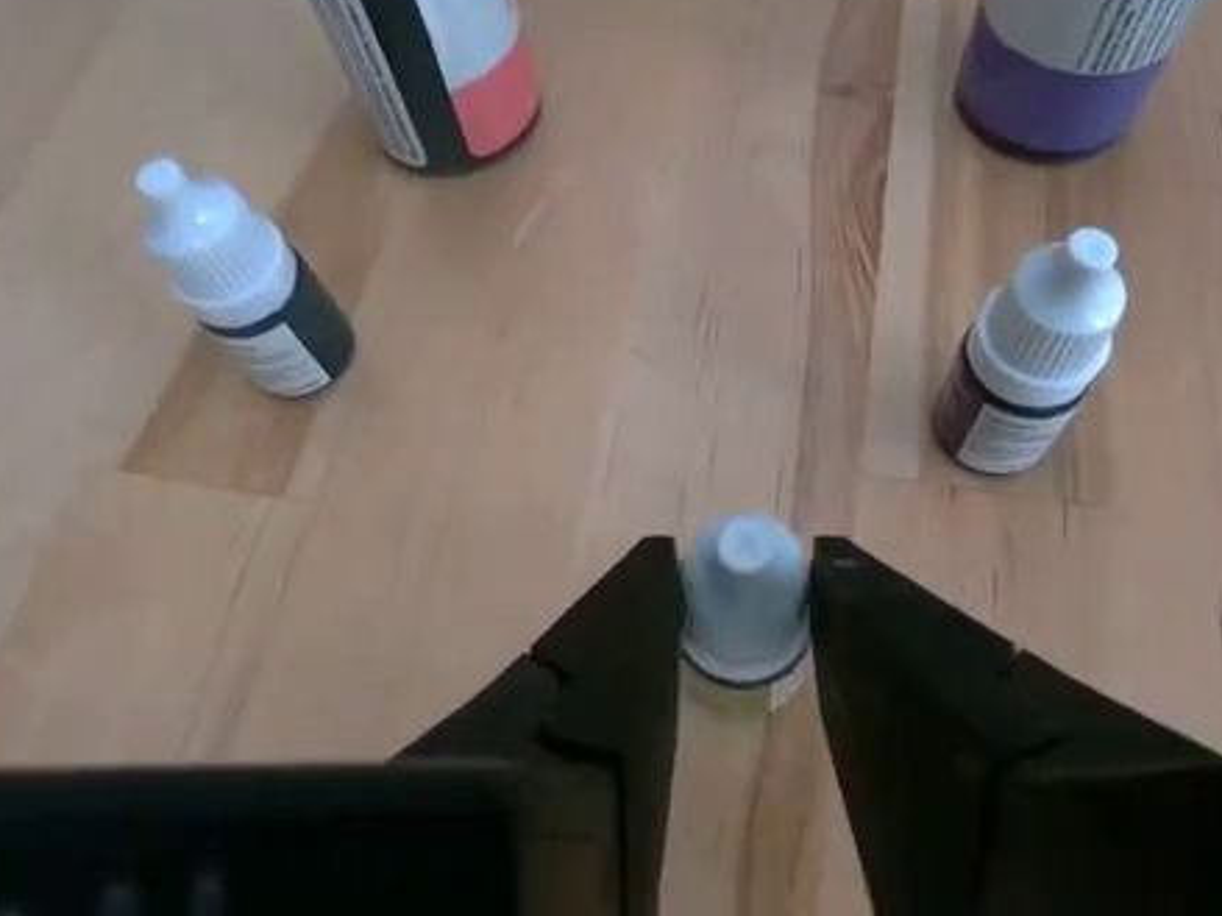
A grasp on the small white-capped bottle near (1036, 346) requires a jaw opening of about 0.7 inches.
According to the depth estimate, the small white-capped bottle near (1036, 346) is 4.5 inches from the camera.
